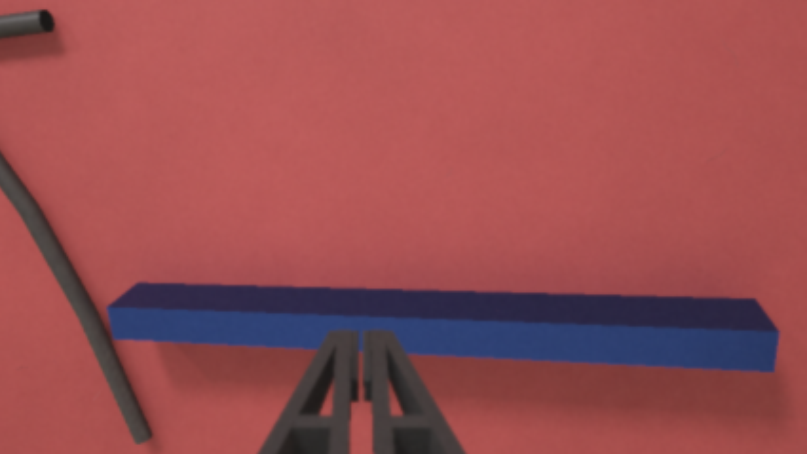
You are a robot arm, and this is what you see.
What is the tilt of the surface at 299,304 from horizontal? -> 89 degrees
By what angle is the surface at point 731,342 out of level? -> 0 degrees
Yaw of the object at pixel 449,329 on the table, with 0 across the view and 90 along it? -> 3 degrees
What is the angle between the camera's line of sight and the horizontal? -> 68 degrees
